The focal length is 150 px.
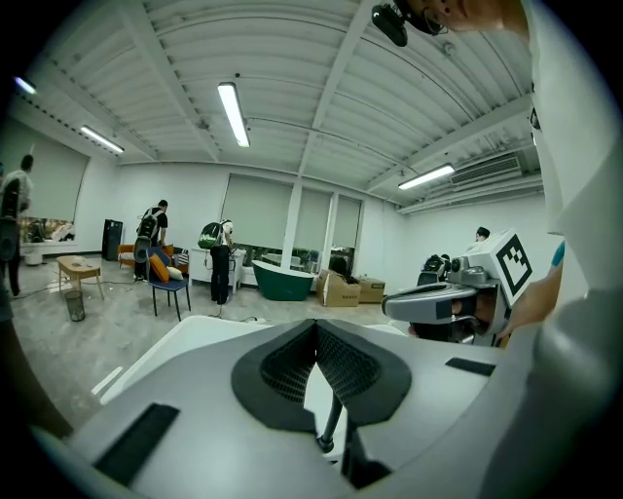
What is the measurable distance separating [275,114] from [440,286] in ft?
8.340

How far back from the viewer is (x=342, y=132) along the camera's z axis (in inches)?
73.01

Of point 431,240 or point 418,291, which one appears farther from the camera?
point 431,240

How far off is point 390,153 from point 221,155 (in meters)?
3.434

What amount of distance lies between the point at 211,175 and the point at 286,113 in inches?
93.99

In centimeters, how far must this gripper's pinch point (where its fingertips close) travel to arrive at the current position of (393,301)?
9.3

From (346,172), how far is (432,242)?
2.707 m

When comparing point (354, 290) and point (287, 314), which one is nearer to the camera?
point (287, 314)

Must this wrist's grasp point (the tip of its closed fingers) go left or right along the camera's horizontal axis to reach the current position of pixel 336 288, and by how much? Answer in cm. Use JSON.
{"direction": "right", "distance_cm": 44.7}

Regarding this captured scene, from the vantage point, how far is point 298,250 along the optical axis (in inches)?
137.74

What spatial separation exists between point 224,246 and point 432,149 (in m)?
3.432

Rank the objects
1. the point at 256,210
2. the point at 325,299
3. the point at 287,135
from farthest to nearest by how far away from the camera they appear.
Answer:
the point at 256,210 → the point at 325,299 → the point at 287,135

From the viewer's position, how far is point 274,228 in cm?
335.2

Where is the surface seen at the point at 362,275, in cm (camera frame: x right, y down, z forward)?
(128.4, 67.0, 364.7)

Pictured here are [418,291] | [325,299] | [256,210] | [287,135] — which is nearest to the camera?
[418,291]

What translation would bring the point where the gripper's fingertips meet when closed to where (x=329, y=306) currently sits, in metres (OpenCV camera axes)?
(0.318, 1.059, 2.630)

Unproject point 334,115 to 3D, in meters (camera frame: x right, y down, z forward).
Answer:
(0.289, -1.790, 1.554)

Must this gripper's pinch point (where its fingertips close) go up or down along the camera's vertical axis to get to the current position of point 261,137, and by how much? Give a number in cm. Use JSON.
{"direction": "up", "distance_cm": 203.5}

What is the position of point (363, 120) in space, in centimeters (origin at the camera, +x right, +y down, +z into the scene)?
(68.0, -172.9, 153.8)

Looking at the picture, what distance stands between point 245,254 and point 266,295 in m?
1.201

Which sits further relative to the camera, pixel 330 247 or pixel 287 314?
pixel 330 247

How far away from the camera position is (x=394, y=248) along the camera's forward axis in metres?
3.834

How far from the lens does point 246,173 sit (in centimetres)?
305.4

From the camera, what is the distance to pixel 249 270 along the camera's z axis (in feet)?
10.001

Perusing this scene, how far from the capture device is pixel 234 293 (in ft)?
8.250

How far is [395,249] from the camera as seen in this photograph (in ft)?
12.603

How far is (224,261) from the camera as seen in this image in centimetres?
205.4
